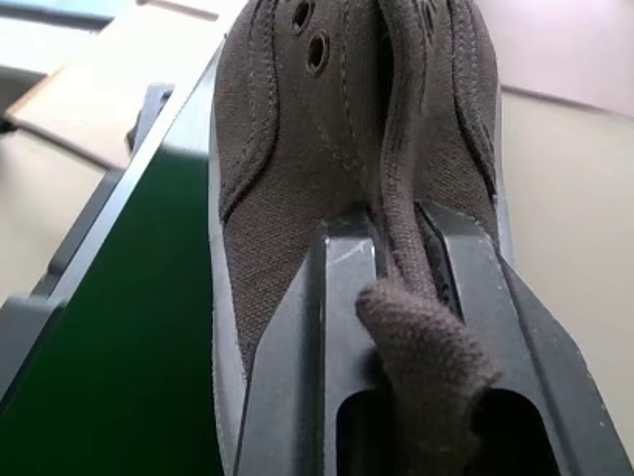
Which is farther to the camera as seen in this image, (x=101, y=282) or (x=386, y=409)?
(x=101, y=282)

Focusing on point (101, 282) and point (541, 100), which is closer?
point (101, 282)

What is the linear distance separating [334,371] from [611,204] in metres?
0.23

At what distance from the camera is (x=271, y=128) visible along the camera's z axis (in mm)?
113

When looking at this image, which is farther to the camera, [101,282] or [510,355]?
[101,282]

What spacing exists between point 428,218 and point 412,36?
0.03 meters

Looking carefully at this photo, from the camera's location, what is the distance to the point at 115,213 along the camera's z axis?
17.5 centimetres

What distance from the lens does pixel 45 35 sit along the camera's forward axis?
0.46 metres

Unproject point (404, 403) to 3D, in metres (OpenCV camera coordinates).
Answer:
(0.009, 0.017, 0.063)

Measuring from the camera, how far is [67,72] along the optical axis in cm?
31.3

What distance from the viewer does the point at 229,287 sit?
0.12 meters

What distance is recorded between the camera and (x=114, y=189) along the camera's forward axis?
0.18m

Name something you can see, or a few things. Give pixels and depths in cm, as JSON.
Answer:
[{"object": "grey-beige shoe", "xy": [355, 114], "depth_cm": 9.6}]

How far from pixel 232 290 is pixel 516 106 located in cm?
23.0

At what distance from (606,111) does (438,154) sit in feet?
0.78

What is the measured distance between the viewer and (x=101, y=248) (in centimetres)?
16.8

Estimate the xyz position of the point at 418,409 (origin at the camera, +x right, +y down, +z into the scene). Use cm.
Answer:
(1.0, 1.7, 6.3)

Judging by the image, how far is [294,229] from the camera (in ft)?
0.35
